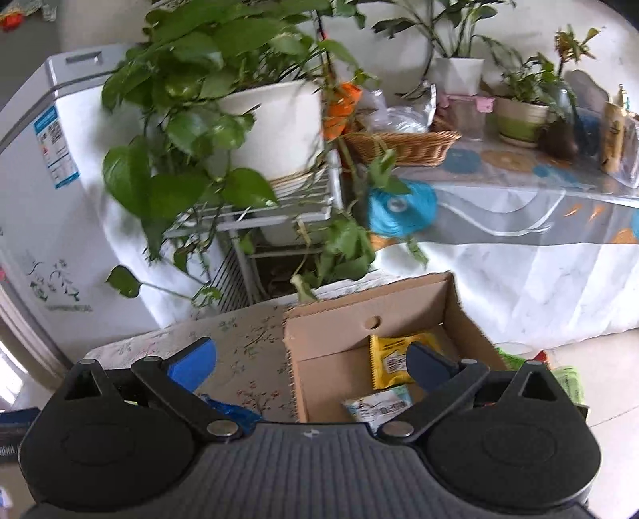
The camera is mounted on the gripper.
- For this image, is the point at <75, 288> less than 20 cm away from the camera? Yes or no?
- No
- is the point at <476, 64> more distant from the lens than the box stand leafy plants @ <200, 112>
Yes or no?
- Yes
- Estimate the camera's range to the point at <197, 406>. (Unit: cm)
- 6.4 cm
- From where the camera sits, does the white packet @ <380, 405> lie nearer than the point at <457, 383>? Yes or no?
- No
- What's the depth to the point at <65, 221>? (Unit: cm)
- 32.4 cm
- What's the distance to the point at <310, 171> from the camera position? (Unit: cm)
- 38.4 cm
